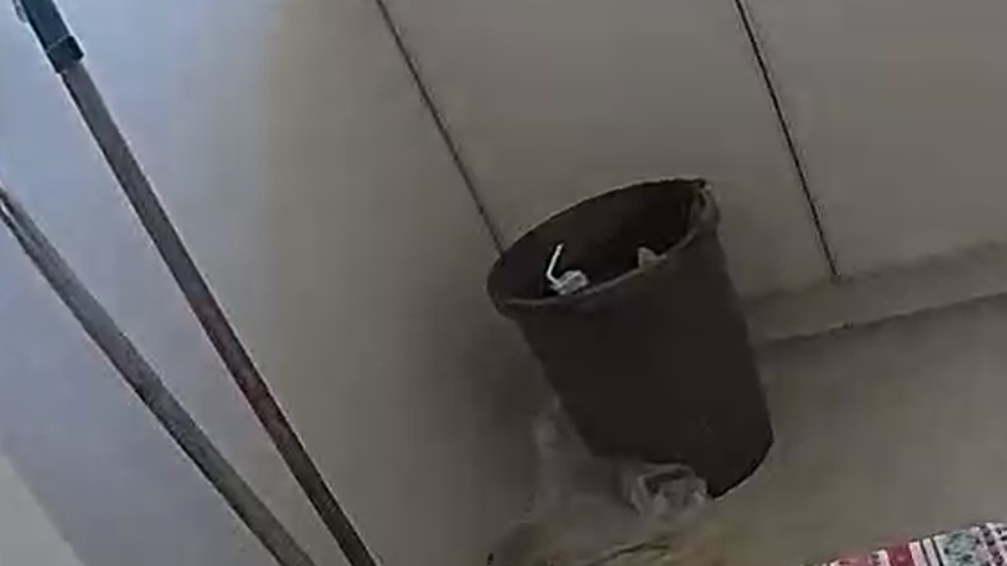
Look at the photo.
Prompt: From this photo, how wide is the dark bin seen at (x=648, y=358)? Use cm. A rough figure will do. Return JSON.
Response: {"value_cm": 21}

